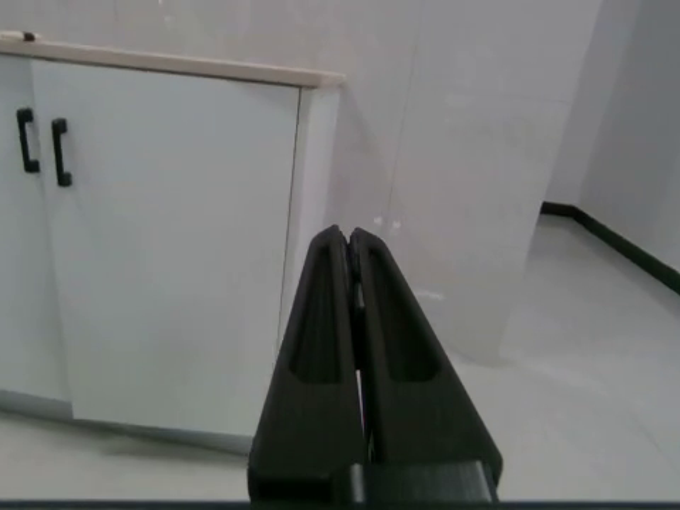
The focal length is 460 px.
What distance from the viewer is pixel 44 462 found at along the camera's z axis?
889mm

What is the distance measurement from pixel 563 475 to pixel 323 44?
120.0 cm

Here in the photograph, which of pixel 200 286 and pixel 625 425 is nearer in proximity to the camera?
pixel 200 286

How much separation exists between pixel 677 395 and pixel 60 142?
1681mm

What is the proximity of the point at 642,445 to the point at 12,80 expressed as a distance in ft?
5.118

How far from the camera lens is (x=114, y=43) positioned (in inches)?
46.61

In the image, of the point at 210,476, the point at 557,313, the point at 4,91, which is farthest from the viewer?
the point at 557,313

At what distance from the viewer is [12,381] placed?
91.8cm

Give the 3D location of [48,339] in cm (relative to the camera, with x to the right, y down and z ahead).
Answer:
(-57.8, 16.8, 86.8)

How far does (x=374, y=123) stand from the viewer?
1266 millimetres

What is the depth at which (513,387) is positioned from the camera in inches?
51.43

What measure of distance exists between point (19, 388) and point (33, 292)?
0.841 feet

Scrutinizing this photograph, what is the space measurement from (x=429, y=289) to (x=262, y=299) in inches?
31.10

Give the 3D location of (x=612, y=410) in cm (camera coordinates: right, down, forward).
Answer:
(74.4, 42.6, 128.2)

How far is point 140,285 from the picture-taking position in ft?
2.594

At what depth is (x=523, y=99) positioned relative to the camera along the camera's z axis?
4.018 ft

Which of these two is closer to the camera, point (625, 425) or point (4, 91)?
point (4, 91)

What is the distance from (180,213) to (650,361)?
1.524 m

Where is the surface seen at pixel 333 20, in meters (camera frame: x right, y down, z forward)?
(-0.019, -0.603, 1.172)

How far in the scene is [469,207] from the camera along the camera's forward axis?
134.6cm

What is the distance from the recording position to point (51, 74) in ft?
2.200

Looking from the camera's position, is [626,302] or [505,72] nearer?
[505,72]

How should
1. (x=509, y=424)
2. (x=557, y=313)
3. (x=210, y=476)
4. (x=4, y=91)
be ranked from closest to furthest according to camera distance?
(x=4, y=91), (x=210, y=476), (x=509, y=424), (x=557, y=313)
